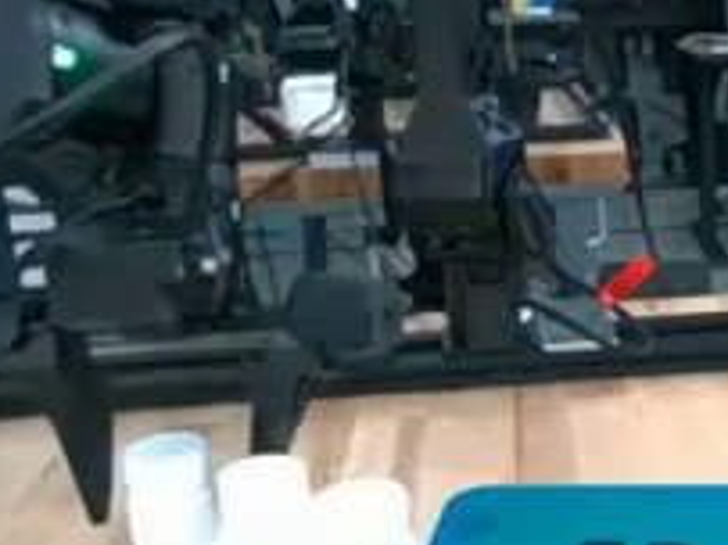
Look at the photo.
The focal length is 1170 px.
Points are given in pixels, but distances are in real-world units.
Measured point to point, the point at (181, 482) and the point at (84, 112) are 16 centimetres apart.
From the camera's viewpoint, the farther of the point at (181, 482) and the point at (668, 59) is the point at (668, 59).
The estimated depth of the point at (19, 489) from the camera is 68 centimetres.
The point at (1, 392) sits 81 centimetres from the camera.
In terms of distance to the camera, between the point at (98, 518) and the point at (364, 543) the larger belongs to the point at (98, 518).
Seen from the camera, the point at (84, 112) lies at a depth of 48 centimetres.
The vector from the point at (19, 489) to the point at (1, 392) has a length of 15 centimetres.
